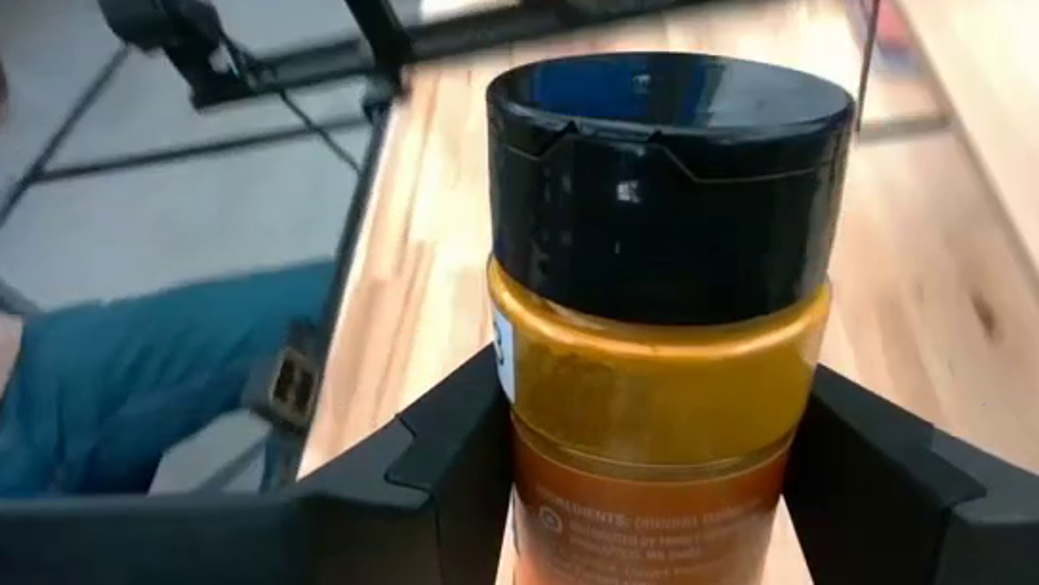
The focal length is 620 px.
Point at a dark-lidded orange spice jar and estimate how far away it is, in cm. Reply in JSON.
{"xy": [668, 155], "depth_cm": 5.8}
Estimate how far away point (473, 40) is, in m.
0.72
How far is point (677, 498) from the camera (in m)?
0.07
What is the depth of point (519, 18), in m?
0.72
